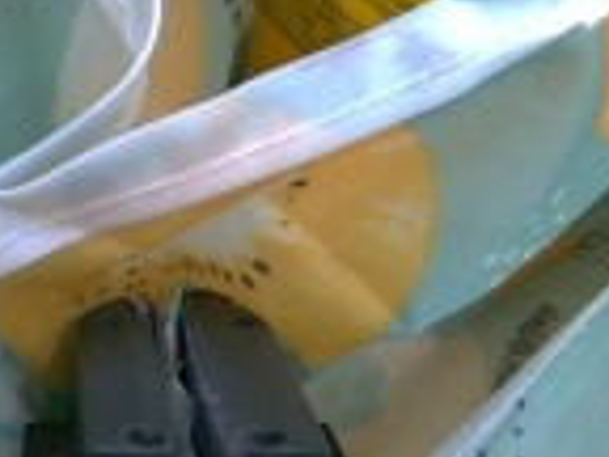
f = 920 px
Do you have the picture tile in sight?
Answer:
Nope.
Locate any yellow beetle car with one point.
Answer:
I can't tell, because I don't see any yellow beetle car.
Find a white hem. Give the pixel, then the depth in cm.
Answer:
(167, 167), 10.0 centimetres
